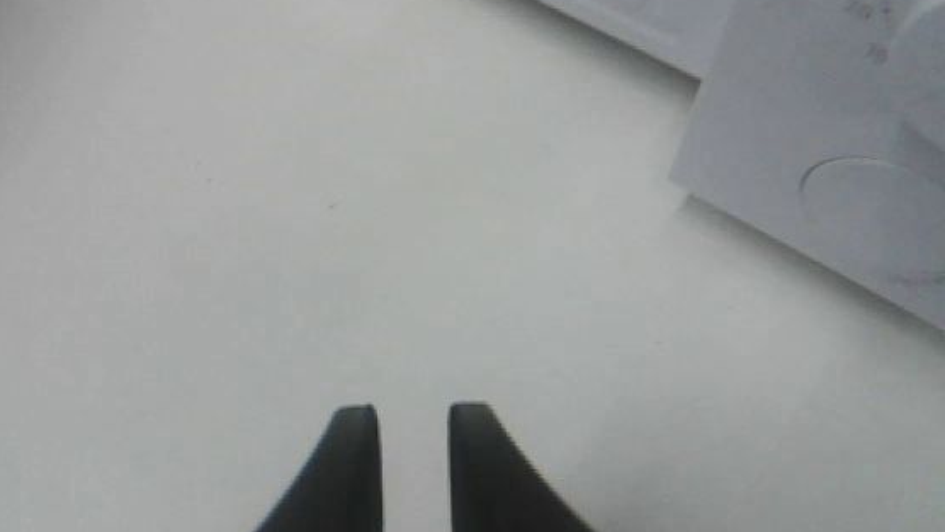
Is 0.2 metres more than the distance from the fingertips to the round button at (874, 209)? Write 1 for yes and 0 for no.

1

